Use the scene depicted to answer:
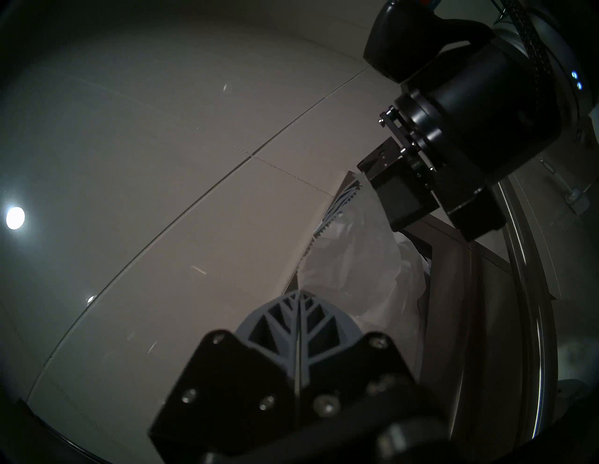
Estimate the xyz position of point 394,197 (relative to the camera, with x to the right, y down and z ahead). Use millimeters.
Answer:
(55, -20, 129)

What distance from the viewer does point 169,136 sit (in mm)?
272

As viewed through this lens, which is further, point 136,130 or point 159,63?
point 159,63

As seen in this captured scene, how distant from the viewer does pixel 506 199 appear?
299mm

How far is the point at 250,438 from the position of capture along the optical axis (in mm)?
44

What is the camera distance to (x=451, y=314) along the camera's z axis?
0.219 m

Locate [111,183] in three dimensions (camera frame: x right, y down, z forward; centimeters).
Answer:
(-19.4, -5.1, 20.8)

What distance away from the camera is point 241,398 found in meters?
0.055

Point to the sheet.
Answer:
(356, 259)

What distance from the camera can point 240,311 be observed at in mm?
173

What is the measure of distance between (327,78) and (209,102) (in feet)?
1.233

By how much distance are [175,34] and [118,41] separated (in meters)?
0.175

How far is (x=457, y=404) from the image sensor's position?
0.164 metres

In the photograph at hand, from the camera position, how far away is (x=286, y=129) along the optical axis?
1.157 feet

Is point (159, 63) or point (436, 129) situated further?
point (159, 63)

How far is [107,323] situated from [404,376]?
0.188 m

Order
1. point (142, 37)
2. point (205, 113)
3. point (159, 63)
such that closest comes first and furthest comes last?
point (205, 113)
point (159, 63)
point (142, 37)

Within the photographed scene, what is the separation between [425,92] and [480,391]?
262mm
